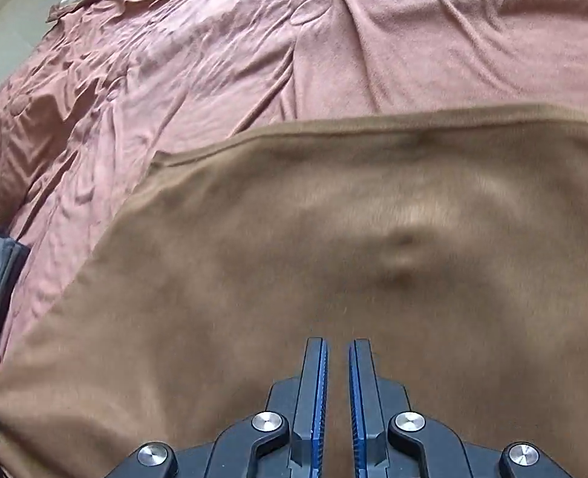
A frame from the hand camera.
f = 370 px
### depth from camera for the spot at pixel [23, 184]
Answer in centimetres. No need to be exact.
approx. 60cm

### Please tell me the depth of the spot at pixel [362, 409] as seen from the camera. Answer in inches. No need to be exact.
approx. 3in

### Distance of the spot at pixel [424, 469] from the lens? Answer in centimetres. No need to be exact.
approx. 6cm

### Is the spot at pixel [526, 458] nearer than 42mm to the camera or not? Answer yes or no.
no

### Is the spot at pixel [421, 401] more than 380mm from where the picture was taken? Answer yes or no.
no

